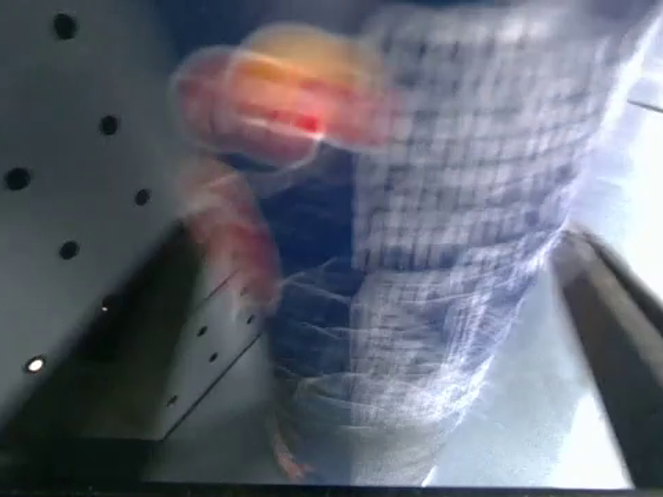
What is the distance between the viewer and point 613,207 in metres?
0.313

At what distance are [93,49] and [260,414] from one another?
15.7 cm

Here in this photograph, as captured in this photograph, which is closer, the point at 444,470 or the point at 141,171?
the point at 141,171

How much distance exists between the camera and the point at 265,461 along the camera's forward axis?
187mm

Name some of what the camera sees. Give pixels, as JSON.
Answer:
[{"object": "can", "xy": [450, 235]}]

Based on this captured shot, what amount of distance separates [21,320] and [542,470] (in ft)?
0.663

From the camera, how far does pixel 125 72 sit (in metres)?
0.107

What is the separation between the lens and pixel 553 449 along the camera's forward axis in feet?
0.652

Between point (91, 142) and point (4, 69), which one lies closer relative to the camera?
point (4, 69)

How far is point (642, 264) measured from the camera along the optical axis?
0.904 ft

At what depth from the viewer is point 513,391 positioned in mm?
217

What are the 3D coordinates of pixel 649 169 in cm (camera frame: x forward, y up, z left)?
(34.4, 6.2, -24.7)

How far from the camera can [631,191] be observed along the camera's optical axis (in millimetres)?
326

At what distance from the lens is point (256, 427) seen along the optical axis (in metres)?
0.197

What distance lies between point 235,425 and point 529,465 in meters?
0.130

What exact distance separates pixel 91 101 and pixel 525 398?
213 millimetres

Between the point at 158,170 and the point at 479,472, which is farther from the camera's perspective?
the point at 479,472

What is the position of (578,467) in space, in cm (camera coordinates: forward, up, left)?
(19.4, -9.6, -10.8)
